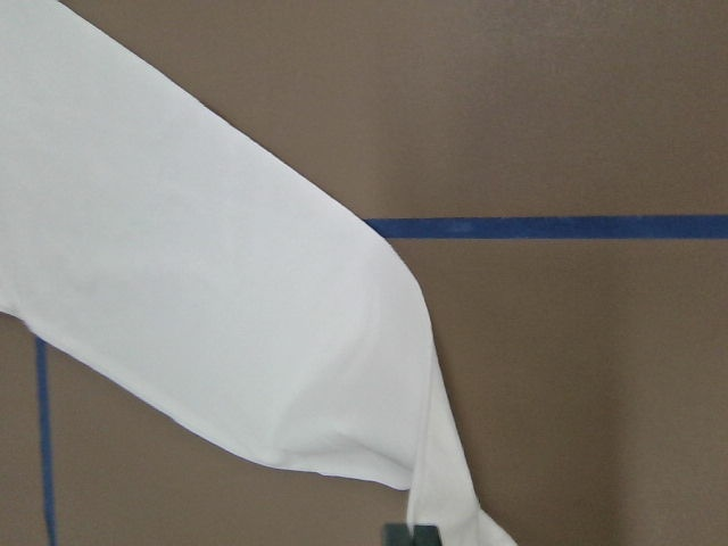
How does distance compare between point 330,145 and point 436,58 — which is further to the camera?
point 330,145

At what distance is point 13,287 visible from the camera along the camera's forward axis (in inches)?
13.87

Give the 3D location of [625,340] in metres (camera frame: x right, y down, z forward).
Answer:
(0.115, 0.031, 0.232)

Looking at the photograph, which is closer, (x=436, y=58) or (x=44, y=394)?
(x=436, y=58)

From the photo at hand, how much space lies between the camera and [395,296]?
10.32 inches

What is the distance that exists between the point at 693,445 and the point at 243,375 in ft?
0.727

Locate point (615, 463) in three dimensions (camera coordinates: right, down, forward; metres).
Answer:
(0.113, 0.087, 0.237)

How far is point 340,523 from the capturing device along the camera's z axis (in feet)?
0.936

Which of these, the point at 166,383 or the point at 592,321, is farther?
the point at 166,383

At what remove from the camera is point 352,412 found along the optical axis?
270 mm

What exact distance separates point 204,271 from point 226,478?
121 mm

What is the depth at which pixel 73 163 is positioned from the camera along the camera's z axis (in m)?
0.328

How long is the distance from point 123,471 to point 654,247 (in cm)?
32.7

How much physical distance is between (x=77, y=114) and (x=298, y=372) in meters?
0.211

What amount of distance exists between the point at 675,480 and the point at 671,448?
0.014 meters

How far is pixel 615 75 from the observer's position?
226 millimetres

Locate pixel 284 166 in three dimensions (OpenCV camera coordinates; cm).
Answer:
(-4.3, -5.6, 27.9)

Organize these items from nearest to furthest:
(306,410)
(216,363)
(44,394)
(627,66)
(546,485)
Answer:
(627,66)
(546,485)
(306,410)
(216,363)
(44,394)

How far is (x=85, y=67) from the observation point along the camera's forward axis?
320 mm

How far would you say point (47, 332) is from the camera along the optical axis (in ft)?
1.130

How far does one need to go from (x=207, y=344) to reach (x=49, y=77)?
0.649 ft

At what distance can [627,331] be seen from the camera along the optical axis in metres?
0.231

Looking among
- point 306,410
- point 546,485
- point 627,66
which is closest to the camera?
point 627,66
